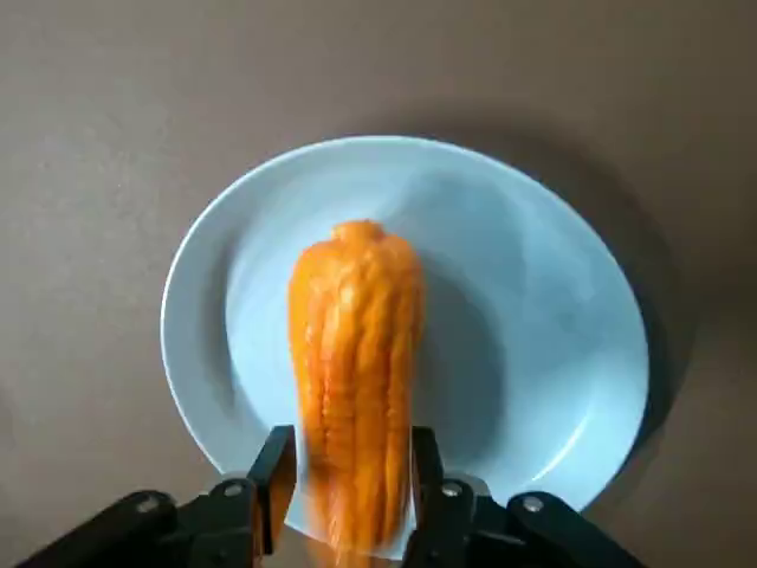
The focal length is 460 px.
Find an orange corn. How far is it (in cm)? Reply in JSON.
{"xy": [356, 286], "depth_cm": 13.1}
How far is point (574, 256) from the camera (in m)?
0.155
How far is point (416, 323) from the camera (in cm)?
14.4
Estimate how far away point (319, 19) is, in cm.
14.9
